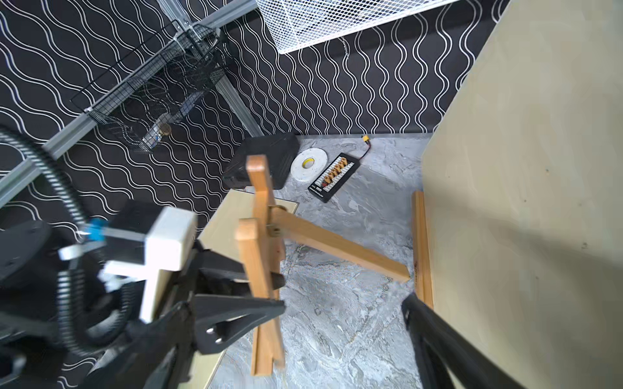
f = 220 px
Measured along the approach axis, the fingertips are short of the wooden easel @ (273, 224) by 10.0 cm.
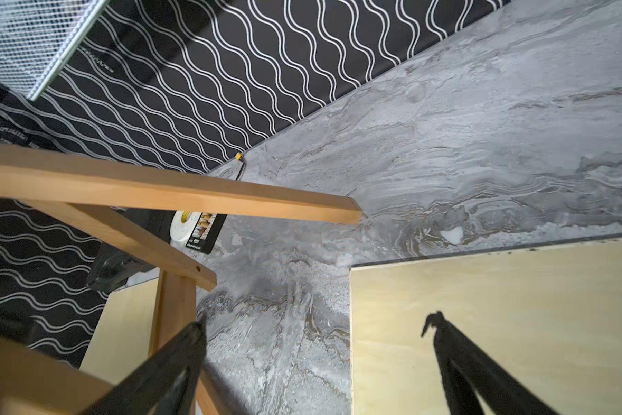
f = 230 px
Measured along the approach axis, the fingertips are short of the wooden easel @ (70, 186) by 3.4 cm.
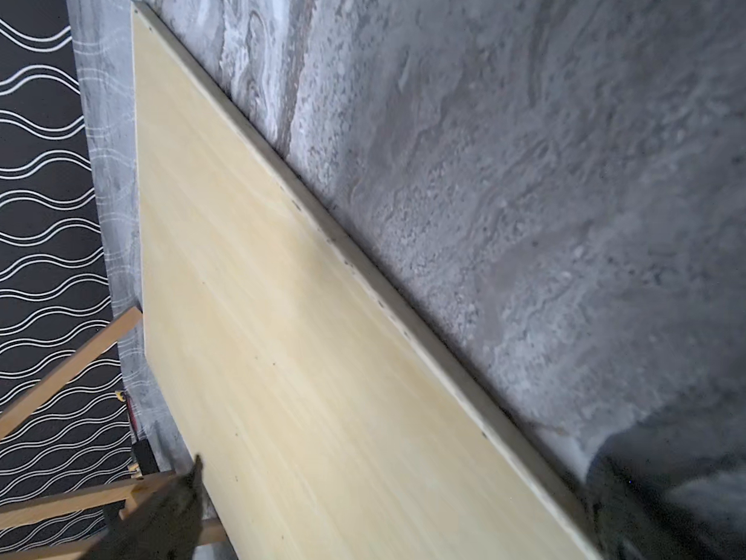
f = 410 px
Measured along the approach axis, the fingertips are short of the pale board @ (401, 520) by 3.0 cm.
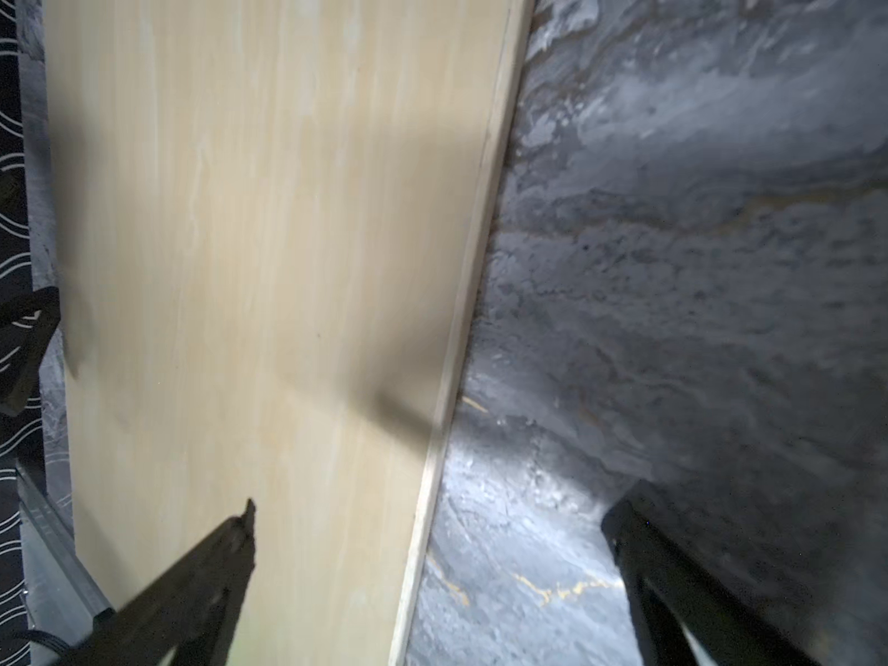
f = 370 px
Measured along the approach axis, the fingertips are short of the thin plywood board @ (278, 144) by 8.6 cm.
